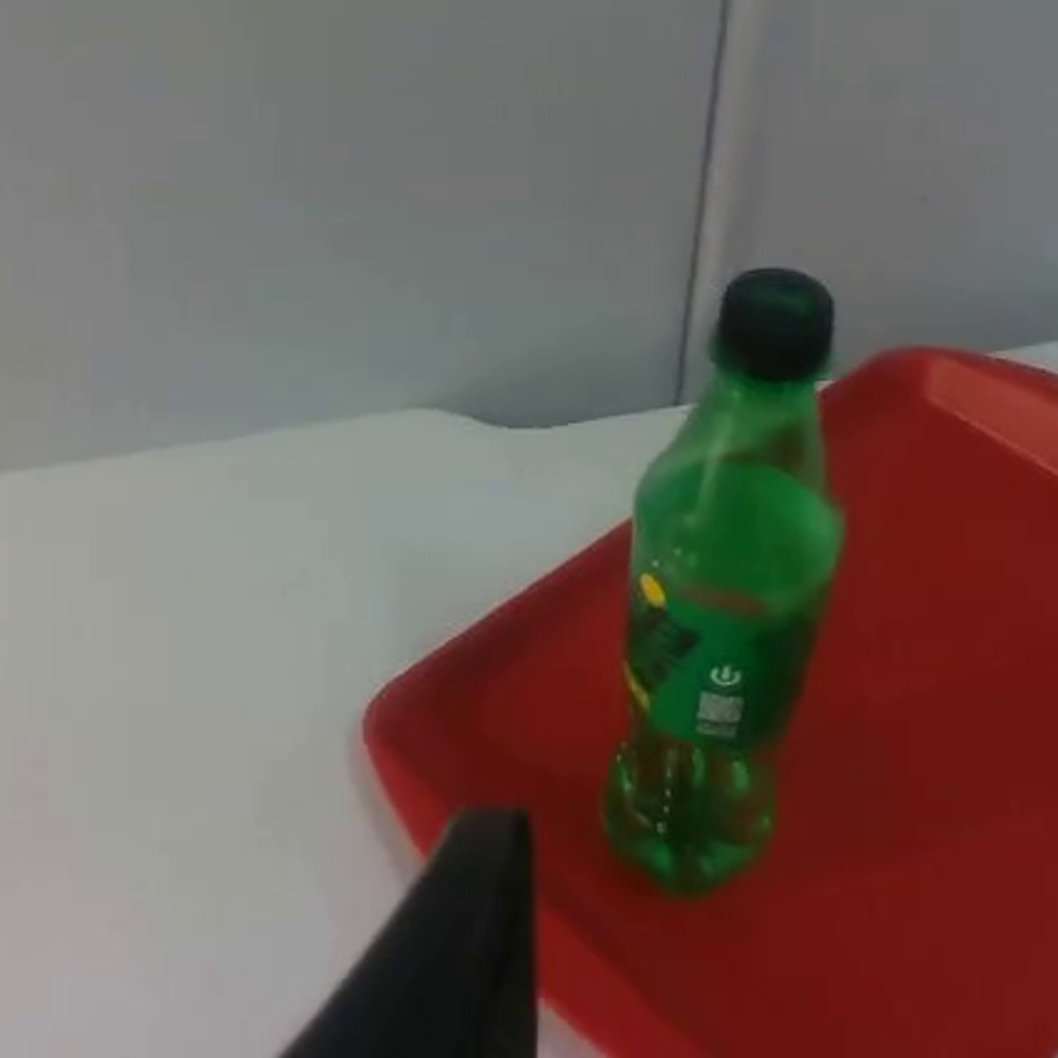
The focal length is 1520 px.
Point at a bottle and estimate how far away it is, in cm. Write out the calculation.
Location: (735, 516)
Endpoints: (630, 570), (828, 591)
Size in the image = sqrt((828 - 630)^2 + (591 - 570)^2) = 199 px
True size ≈ 5.6 cm
Depth = focal length * true size / size in the image = 1520 * 5.6 / 199 = 42.8 cm
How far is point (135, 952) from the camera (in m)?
0.511
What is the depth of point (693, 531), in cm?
41.6
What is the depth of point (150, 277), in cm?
61.7
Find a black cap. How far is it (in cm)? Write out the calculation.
Location: (775, 324)
Endpoints: (718, 324), (832, 324)
Size in the image = 832 - 718 = 114 px
True size ≈ 2.8 cm
Depth = focal length * true size / size in the image = 1520 * 2.8 / 114 = 37.3 cm
